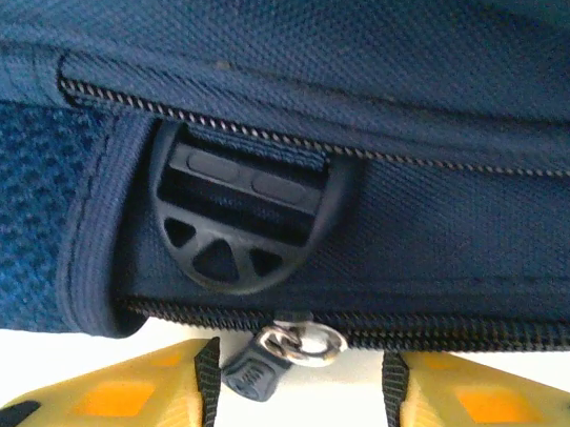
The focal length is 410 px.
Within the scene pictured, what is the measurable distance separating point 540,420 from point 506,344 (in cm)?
1.3

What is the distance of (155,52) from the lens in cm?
6.4

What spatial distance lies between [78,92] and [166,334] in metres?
0.060

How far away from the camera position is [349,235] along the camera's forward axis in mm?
72

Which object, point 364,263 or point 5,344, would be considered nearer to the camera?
point 364,263

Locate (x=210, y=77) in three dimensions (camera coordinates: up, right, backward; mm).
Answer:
(21, -11, -64)

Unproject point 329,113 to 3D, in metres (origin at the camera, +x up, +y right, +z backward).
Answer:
(0.015, 0.007, -0.063)

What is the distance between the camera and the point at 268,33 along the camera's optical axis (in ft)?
0.199

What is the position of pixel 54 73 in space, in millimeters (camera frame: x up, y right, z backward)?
(23, -38, -67)

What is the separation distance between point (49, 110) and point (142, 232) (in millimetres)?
28

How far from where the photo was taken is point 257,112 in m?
0.064

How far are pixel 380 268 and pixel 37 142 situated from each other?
67mm

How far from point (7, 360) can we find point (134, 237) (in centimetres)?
5.9

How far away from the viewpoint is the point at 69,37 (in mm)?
65

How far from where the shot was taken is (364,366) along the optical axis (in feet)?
0.336

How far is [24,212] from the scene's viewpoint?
0.077 m

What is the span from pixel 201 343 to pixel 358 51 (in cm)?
6.5

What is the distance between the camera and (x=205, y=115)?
0.066m

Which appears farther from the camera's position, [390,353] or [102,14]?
[390,353]

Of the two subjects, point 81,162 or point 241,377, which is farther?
point 241,377

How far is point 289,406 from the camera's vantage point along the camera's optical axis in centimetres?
10.4
